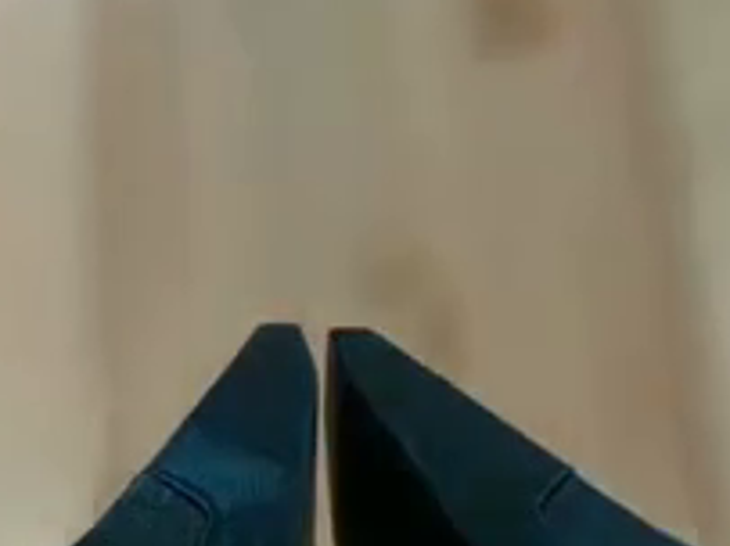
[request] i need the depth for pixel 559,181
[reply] 0.433 m
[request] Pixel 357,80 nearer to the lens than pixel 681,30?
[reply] Nope
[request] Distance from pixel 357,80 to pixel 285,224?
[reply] 0.062 m
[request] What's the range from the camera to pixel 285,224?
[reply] 0.413 m
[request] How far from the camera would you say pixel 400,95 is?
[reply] 0.432 m
